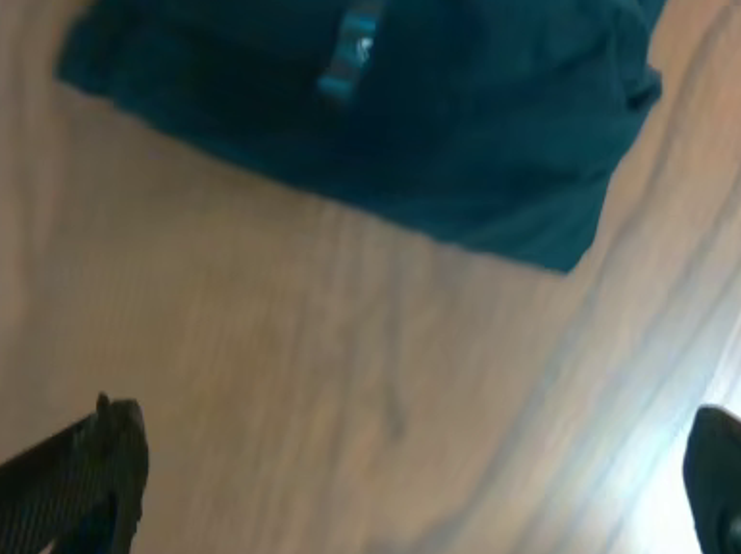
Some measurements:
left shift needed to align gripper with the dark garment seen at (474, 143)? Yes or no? no
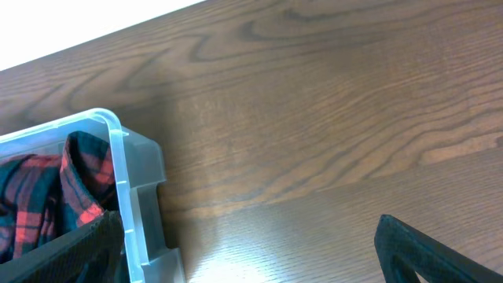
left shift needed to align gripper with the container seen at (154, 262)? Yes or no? yes
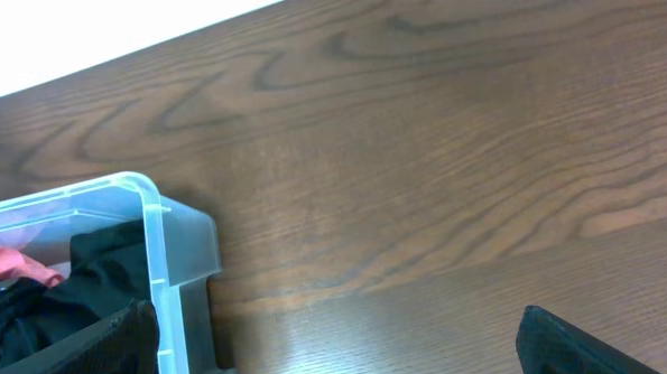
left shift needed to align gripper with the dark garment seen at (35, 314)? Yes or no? yes
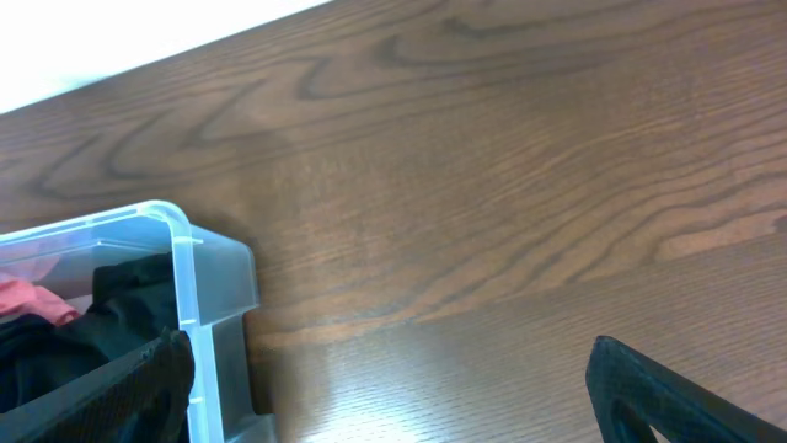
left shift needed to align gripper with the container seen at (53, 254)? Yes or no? yes
